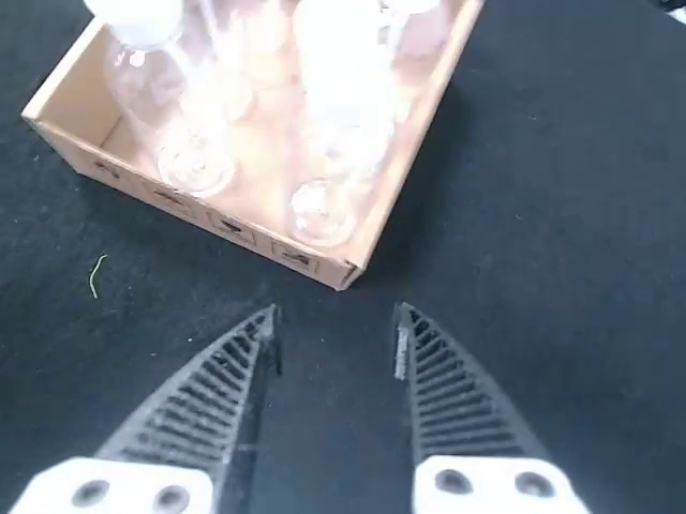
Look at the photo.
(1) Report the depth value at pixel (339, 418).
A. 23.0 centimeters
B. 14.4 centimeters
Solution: A
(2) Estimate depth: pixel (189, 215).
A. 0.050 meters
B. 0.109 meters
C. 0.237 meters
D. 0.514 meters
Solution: C
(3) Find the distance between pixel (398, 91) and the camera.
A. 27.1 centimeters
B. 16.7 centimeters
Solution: A
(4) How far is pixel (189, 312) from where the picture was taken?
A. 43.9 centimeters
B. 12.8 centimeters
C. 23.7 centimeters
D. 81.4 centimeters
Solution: C
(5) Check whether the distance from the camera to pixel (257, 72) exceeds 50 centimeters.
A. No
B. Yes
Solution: A
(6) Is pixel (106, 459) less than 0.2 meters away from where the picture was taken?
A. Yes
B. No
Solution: A
